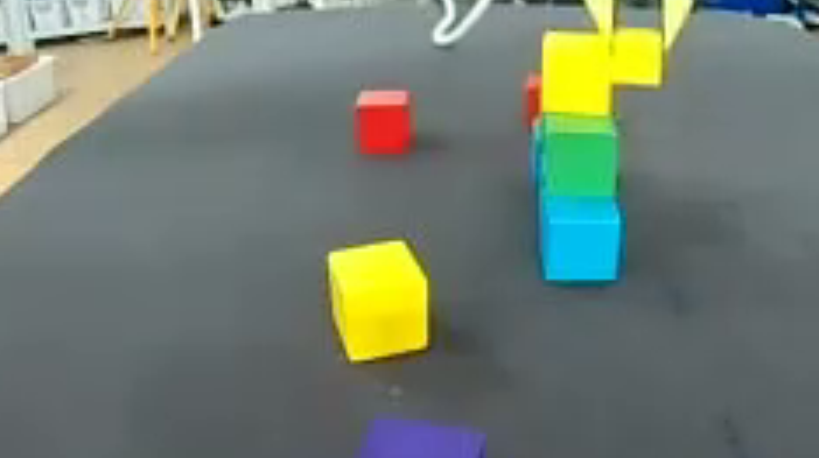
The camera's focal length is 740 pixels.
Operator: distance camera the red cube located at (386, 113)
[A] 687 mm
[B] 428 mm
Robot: B
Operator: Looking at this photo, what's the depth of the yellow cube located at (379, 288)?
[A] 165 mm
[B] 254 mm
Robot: B
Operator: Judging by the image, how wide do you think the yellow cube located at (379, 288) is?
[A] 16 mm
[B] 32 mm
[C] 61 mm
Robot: B
